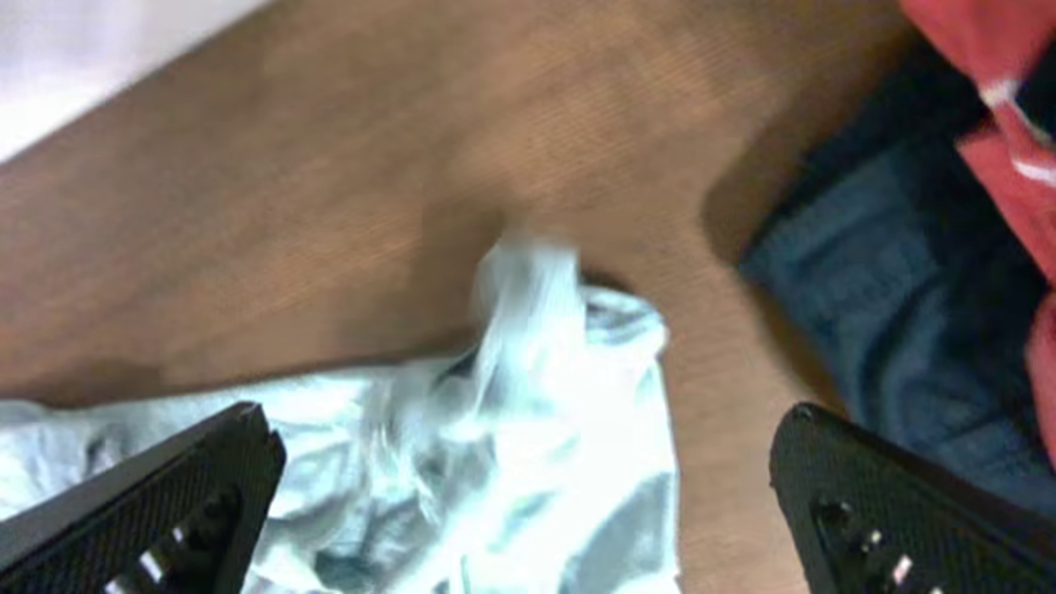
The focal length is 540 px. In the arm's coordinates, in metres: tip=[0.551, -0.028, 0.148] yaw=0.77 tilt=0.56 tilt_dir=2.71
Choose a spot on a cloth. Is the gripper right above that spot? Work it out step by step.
Cloth: pixel (482, 472)
Spot straight below the gripper: (591, 411)
Gap right in the image ≈ -0.042 m
Gap up in the image ≈ -0.025 m
Image right, in the arm's axes = (cos(yaw), sin(yaw)) = (cos(0.77), sin(0.77)) = (0.718, 0.696)
Image up, in the arm's axes = (-sin(yaw), cos(yaw)) = (-0.696, 0.718)
Move = gap right × image right + gap up × image up = -0.042 × (0.718, 0.696) + (-0.025) × (-0.696, 0.718) = (-0.013, -0.047) m
New position = tip + move = (0.551, -0.028) + (-0.013, -0.047) = (0.538, -0.075) m
Distance to move = √((-0.013)² + (-0.047)²) = 0.049 m
Lined up (within 0.02 m)? 0.049 ≥ 0.02, so no
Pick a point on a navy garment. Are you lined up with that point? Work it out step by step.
Navy garment: pixel (888, 261)
Spot straight below the gripper: (591, 411)
Gap right in the image ≈ 0.104 m
Gap up in the image ≈ 0.055 m
Image right, in the arm's axes = (cos(yaw), sin(yaw)) = (cos(0.77), sin(0.77)) = (0.718, 0.696)
Image up, in the arm's axes = (-sin(yaw), cos(yaw)) = (-0.696, 0.718)
Move = gap right × image right + gap up × image up = 0.104 × (0.718, 0.696) + 0.055 × (-0.696, 0.718) = (0.036, 0.112) m
New position = tip + move = (0.551, -0.028) + (0.036, 0.112) = (0.587, 0.084) m
Distance to move = √(0.036² + 0.112²) = 0.118 m
Lined up (within 0.02 m)? 0.118 ≥ 0.02, so no
